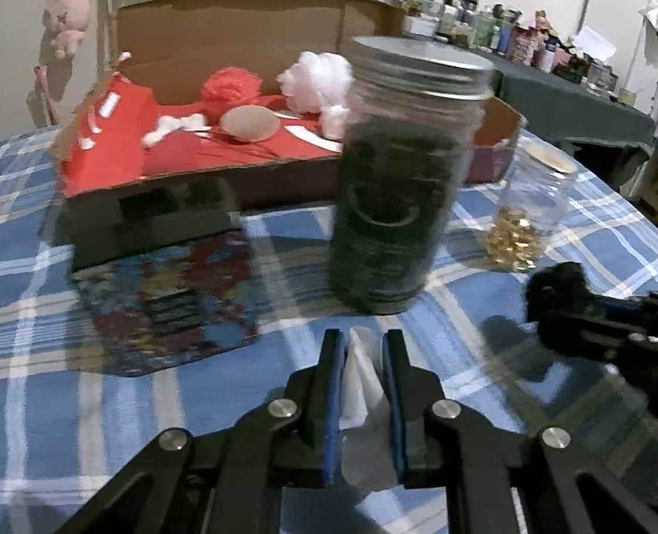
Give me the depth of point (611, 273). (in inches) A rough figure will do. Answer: 9 inches
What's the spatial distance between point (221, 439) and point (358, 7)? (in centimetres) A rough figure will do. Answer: 48 centimetres
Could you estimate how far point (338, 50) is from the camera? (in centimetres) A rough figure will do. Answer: 41 centimetres
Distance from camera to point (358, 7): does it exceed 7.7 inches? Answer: yes
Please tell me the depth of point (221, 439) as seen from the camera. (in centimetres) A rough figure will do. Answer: 8 centimetres
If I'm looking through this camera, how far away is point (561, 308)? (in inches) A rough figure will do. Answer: 5 inches
